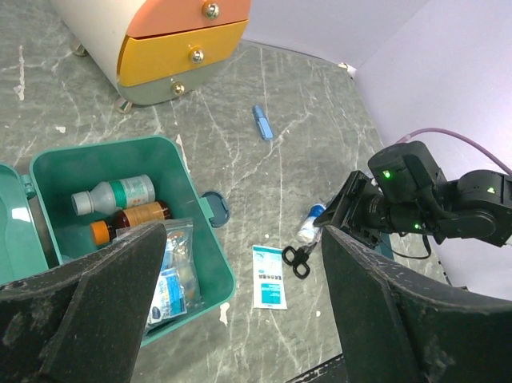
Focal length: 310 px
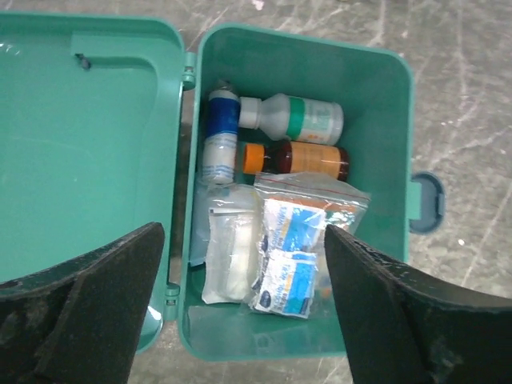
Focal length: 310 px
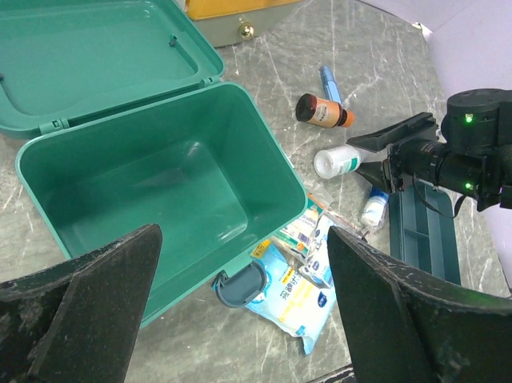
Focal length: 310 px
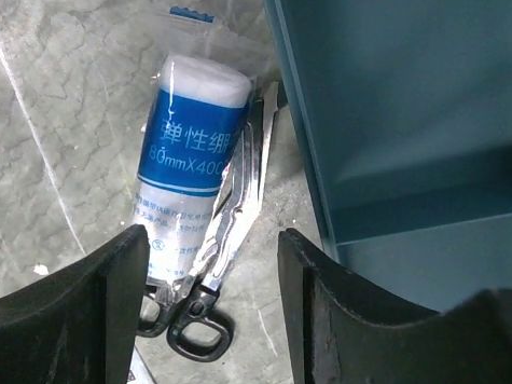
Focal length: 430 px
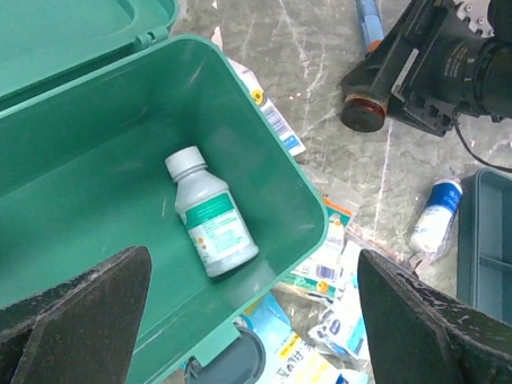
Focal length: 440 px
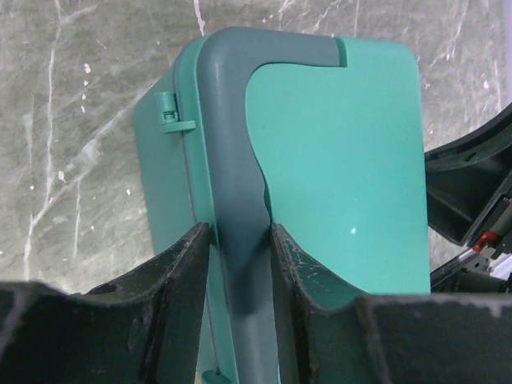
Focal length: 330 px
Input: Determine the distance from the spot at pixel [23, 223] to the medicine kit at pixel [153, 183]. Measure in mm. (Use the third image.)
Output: 135 mm
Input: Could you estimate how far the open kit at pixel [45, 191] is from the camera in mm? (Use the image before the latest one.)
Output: 334 mm
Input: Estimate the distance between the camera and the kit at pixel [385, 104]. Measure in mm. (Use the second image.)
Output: 252 mm
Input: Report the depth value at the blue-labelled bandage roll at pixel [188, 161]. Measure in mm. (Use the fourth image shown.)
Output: 140 mm
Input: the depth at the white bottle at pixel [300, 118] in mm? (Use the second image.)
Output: 291 mm
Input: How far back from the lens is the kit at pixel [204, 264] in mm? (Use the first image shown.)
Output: 402 mm
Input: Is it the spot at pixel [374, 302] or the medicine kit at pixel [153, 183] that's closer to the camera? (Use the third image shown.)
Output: The spot at pixel [374, 302]
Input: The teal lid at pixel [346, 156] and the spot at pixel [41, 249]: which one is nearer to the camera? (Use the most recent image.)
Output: The teal lid at pixel [346, 156]
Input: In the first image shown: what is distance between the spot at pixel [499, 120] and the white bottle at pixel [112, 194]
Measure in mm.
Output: 817 mm
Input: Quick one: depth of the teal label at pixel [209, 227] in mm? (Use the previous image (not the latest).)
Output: 333 mm
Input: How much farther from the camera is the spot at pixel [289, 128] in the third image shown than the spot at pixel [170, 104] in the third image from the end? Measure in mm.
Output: 376 mm
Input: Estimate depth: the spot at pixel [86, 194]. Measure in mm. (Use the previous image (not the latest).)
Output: 345 mm
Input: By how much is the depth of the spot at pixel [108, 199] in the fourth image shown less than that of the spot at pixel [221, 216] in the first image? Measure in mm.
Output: 213 mm
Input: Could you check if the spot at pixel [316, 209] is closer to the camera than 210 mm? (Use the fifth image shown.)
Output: No
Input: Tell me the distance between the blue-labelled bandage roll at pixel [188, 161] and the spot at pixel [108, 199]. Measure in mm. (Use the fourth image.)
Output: 63 mm
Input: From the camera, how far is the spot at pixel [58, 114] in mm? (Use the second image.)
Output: 223 mm
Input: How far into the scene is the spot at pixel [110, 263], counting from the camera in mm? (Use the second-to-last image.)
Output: 126 mm
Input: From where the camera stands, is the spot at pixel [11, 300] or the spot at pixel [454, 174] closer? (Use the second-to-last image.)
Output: The spot at pixel [11, 300]
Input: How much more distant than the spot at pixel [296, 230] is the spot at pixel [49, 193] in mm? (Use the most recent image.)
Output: 76 mm
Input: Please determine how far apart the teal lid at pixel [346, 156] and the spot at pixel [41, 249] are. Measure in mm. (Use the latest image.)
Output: 221 mm
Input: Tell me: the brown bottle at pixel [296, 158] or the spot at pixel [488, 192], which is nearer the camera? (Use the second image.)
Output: The brown bottle at pixel [296, 158]
